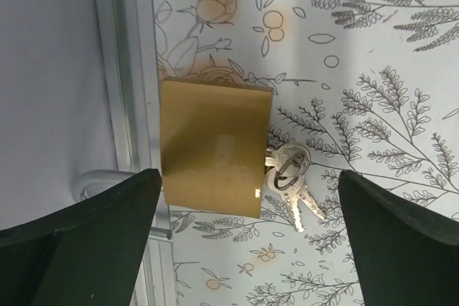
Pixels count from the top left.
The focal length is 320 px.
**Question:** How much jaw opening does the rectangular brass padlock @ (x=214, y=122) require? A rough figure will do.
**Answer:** 5cm.

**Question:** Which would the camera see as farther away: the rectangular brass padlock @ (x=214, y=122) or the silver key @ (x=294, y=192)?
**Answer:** The silver key.

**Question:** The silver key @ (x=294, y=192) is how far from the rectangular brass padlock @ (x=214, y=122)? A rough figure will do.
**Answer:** 6cm.

